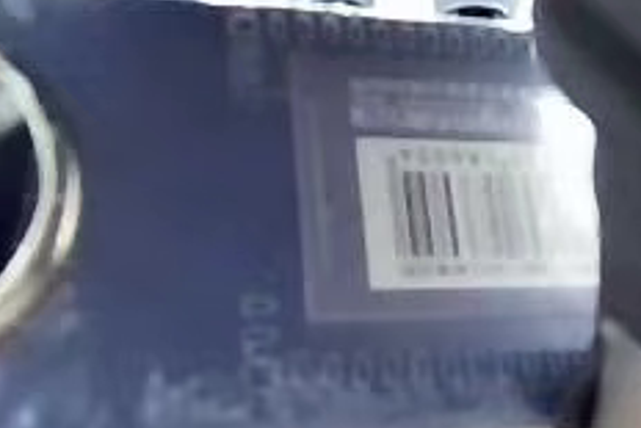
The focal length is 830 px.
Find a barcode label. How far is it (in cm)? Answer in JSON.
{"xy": [460, 214], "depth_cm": 10.5}
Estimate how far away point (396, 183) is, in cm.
10.3
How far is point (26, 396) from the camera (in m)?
0.086
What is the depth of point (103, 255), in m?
0.091
